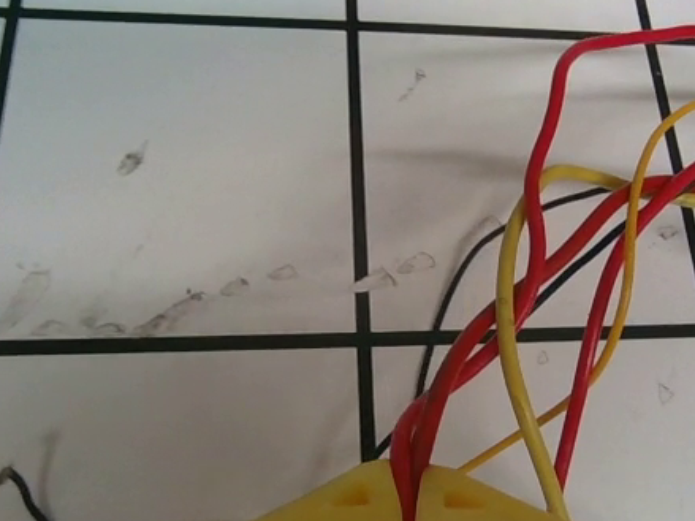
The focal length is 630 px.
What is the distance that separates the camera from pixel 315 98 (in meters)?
0.19

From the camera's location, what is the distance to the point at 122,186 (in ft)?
0.57

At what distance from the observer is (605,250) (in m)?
0.17

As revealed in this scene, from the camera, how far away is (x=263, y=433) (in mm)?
155

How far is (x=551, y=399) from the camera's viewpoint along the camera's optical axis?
16.1cm

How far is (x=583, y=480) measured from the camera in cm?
15.4

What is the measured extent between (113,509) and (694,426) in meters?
0.15

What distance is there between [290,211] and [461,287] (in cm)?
5.2

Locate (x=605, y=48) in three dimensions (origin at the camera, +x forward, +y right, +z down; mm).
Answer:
(201, 85, -70)

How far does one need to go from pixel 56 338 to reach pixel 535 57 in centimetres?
16.2

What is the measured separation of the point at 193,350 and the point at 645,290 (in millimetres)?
125

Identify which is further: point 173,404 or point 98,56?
point 98,56

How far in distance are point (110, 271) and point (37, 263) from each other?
0.02 m

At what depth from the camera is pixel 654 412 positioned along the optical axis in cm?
16.1

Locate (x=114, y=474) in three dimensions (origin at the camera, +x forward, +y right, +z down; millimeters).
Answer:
(150, -55, 50)

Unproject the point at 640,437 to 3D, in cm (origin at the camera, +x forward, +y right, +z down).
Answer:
(15.9, 7.7, 4.7)

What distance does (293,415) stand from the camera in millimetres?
157

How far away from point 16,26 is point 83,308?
3.54 inches

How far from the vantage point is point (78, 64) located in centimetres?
18.7

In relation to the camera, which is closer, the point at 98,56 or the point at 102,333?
the point at 102,333
